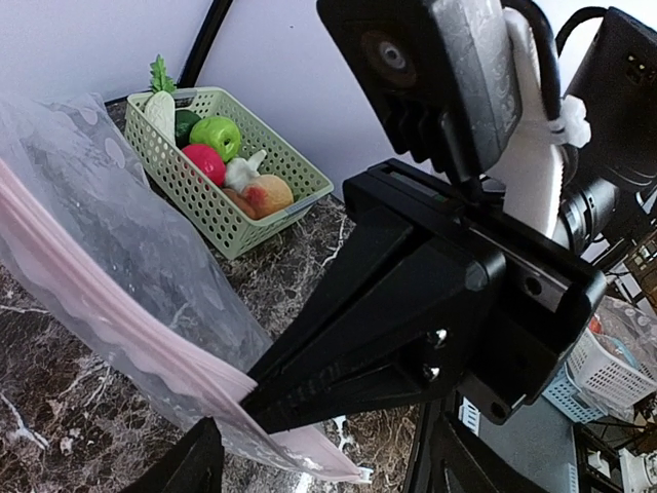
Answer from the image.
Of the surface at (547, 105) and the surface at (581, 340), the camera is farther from the surface at (581, 340).
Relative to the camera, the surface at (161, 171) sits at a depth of 44.5cm.
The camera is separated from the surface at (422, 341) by 10.3cm.
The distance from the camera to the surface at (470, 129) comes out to 6.3cm.
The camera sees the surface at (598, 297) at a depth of 7.6cm.
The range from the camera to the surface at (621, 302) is 55.3cm.
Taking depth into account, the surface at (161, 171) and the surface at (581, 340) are 84.4cm apart.
